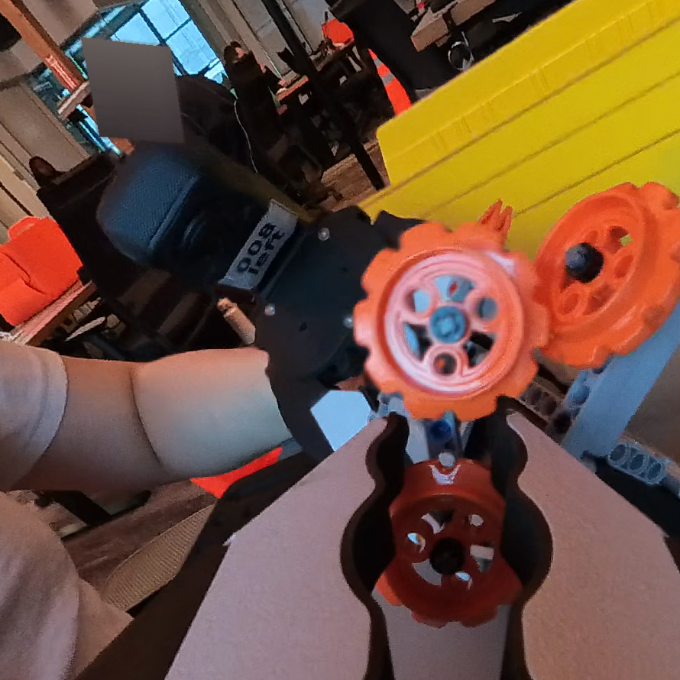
Of the yellow bin located at 620,95 and point 412,375, the more remote from the camera is the yellow bin located at 620,95.
Between point 4,441 and point 611,149, the one closer to the camera is point 611,149.
Relative to the camera, point 5,498 is deeper than point 477,300 by 274 mm.
The vector from the yellow bin located at 620,95 to point 611,149 has a length of 26 mm.
The direct distance between point 412,375 and point 477,300 works out to 19 mm.
